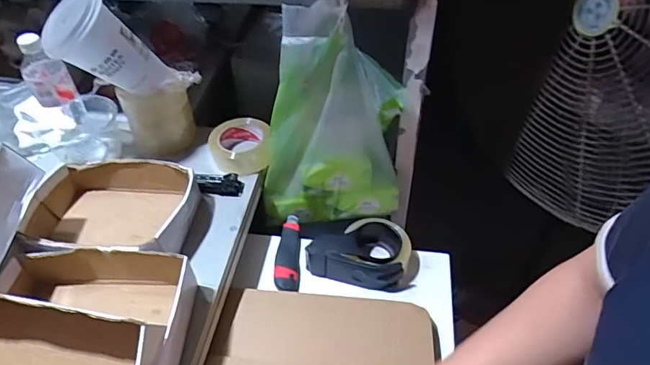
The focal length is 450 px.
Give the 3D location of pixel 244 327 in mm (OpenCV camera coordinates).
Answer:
(-114, 205, 627)

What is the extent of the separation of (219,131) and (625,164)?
804mm

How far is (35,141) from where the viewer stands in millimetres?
818

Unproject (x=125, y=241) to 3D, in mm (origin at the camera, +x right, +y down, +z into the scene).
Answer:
(-309, 91, 688)

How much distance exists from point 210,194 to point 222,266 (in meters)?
0.146

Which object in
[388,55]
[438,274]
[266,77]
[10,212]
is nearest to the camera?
[10,212]

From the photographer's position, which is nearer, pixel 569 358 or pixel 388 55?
pixel 569 358

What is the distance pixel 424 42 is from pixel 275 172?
336mm

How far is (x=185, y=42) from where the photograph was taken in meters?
0.988

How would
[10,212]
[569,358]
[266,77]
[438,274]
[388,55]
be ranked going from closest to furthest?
1. [569,358]
2. [10,212]
3. [438,274]
4. [388,55]
5. [266,77]

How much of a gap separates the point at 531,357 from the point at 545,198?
0.638 meters

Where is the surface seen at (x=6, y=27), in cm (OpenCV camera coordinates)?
(-70.1, -34.1, 98.6)

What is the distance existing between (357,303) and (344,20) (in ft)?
1.380

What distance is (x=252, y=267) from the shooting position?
0.773 metres

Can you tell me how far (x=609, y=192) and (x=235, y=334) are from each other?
80.0 cm

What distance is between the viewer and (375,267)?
2.293ft

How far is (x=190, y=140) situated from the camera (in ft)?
2.783

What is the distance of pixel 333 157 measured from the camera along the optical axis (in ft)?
2.671

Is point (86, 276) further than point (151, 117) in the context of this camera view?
No

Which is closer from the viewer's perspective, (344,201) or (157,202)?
(157,202)

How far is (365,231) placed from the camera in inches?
30.84

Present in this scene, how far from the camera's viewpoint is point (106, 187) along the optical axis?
74.9cm

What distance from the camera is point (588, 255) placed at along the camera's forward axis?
1.310ft
